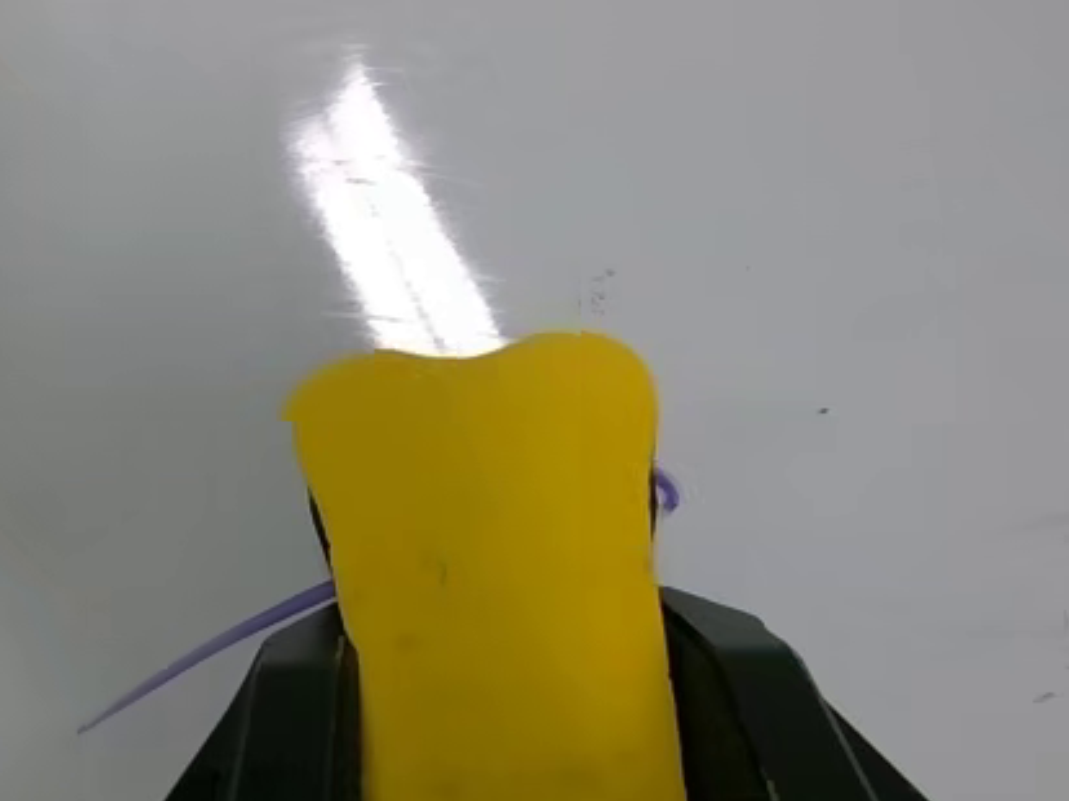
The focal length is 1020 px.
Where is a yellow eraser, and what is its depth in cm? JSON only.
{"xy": [512, 701], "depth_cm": 7.9}
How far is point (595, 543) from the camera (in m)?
0.084
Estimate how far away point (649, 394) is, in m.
0.091
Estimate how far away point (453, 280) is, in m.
0.126
